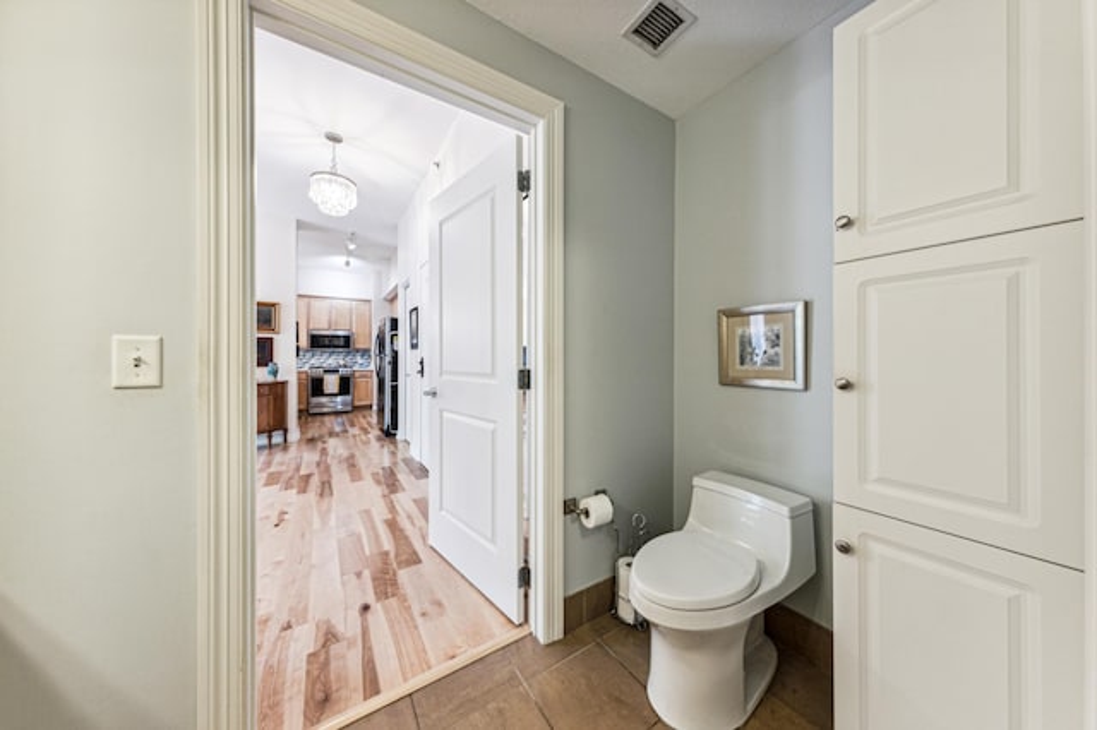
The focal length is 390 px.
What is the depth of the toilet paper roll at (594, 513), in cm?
155.4
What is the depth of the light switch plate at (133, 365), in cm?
86.6
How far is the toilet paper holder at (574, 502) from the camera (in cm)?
156.5
